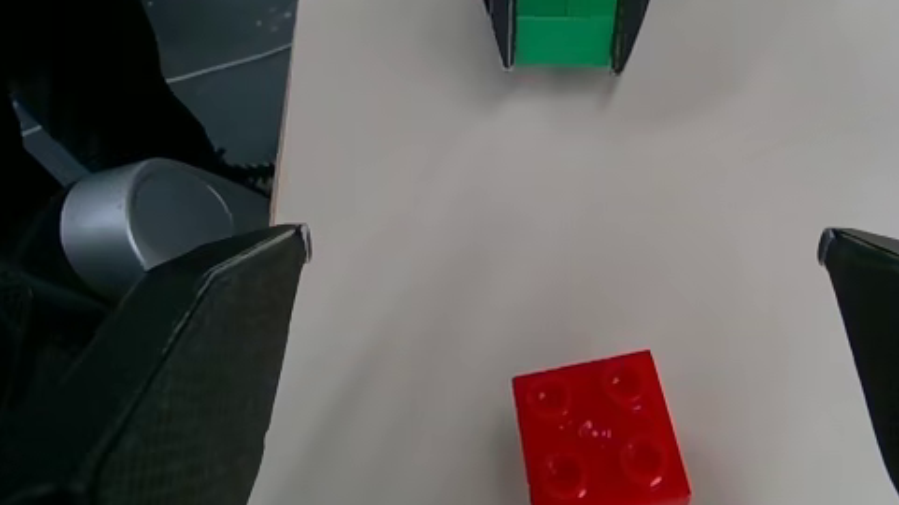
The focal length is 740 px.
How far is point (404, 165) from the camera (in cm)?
24.4
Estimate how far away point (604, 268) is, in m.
0.210
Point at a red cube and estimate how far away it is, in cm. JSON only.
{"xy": [608, 483], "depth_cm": 14.2}
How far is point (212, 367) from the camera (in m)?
0.070
